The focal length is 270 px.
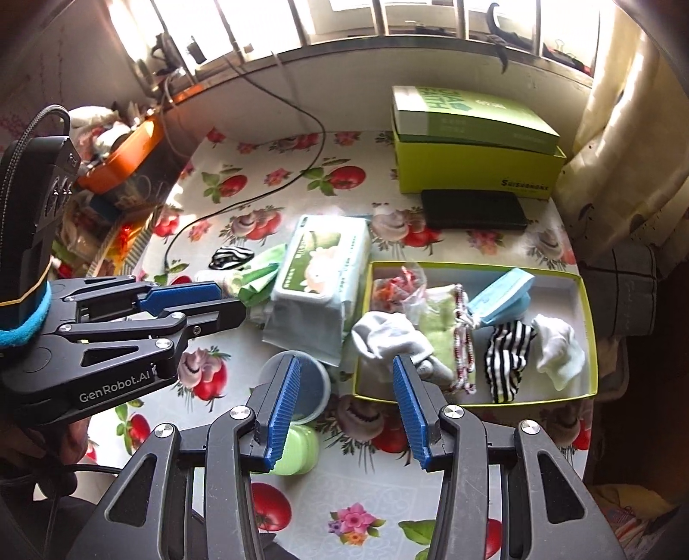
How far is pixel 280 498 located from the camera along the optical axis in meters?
0.227

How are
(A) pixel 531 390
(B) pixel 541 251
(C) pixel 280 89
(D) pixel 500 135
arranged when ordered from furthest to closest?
(C) pixel 280 89, (B) pixel 541 251, (D) pixel 500 135, (A) pixel 531 390

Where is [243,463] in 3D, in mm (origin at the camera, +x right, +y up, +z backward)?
(-31, -52, -64)

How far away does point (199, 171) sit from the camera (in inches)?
19.12

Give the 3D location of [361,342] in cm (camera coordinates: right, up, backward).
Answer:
(1.7, -4.7, -24.6)

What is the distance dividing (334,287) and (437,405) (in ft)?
0.616

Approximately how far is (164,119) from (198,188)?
0.254m

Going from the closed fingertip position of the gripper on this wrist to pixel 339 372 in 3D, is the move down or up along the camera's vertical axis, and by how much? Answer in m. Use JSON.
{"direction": "down", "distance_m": 0.052}

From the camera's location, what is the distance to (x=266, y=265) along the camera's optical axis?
0.313 meters

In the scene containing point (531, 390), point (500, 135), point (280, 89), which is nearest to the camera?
point (531, 390)

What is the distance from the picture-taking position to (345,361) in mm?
290

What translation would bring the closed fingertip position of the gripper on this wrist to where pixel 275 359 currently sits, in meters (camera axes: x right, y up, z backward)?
(-0.067, -0.027, -0.113)

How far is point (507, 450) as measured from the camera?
2.40 inches

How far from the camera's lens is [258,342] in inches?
12.64

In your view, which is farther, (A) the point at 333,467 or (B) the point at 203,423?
(B) the point at 203,423

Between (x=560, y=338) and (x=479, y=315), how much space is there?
9.8 cm

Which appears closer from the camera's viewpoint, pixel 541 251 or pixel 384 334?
pixel 384 334

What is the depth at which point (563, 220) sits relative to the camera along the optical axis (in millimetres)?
338

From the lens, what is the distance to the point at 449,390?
0.218m

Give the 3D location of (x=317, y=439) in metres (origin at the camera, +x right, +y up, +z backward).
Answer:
(-0.028, -0.154, -0.248)

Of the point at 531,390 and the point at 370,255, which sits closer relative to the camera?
the point at 531,390

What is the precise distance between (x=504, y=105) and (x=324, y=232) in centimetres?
35.3

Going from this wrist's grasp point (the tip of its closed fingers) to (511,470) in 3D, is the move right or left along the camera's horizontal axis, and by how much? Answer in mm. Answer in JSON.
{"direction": "right", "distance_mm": 52}

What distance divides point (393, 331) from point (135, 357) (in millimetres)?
203

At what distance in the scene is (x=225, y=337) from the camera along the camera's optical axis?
13.12 inches

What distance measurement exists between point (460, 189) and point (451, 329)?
0.242m

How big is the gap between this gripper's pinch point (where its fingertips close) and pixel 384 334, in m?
0.113
